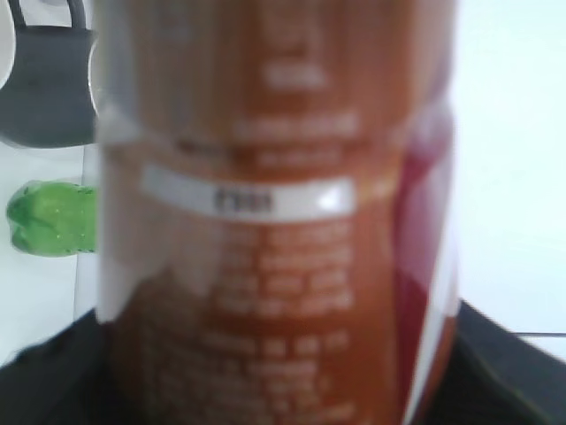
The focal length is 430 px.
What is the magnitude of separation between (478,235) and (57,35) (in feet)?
1.466

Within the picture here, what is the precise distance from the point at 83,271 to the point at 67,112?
0.151 m

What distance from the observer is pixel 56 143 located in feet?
1.107

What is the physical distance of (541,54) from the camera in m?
0.469

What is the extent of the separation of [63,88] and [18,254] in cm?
12.6

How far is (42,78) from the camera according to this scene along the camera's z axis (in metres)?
0.315

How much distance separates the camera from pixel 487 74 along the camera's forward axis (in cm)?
47.2

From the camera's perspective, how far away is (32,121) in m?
0.311

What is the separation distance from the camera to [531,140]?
476 mm

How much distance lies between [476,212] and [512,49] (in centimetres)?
17.8

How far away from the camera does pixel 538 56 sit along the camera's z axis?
1.540ft

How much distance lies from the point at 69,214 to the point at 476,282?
41.1 cm

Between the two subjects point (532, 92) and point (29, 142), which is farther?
point (532, 92)

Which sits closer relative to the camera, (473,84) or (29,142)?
(29,142)

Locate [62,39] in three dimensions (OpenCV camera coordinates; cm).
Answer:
(-17.2, -12.1, 33.9)

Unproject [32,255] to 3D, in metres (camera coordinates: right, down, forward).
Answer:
(-0.195, 0.046, 0.338)

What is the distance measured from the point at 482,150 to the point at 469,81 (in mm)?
76

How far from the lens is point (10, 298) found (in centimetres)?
31.3

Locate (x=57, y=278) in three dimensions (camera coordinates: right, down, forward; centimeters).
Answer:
(-19.2, 6.9, 36.8)

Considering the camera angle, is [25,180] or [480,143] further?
[480,143]

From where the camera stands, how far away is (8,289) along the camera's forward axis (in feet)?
1.022
